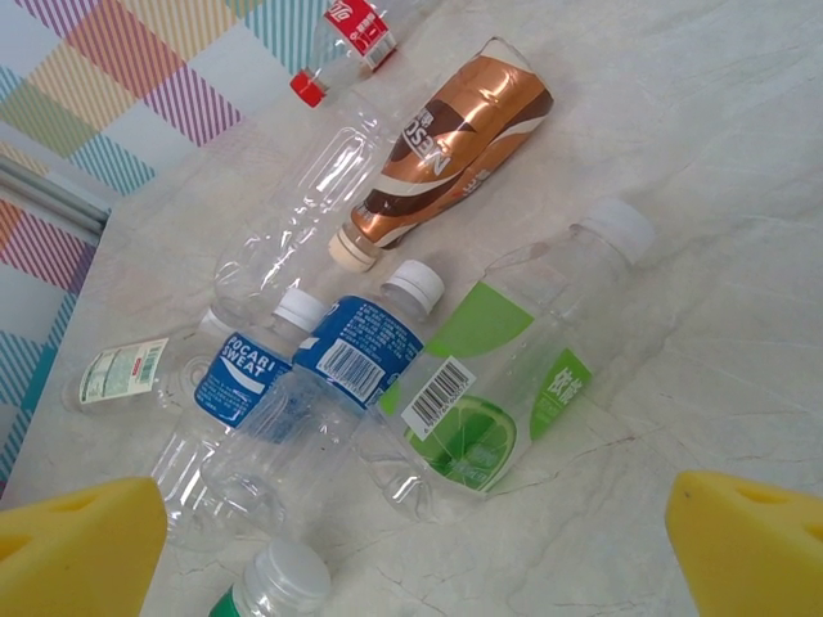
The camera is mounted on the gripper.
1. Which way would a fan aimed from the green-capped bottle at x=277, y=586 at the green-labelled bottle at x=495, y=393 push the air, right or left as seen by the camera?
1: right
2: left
1
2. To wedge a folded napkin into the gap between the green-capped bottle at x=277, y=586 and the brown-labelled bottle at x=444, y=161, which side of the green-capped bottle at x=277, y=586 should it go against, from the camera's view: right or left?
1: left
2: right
2
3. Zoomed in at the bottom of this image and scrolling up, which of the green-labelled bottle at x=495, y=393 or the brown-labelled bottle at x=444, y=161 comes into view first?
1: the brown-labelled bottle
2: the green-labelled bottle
2
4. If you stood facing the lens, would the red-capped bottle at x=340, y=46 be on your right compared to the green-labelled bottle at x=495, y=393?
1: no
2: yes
2
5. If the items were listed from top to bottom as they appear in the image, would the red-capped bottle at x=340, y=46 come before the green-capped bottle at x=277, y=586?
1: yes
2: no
1
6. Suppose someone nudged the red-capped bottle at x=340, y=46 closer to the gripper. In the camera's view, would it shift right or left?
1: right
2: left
1
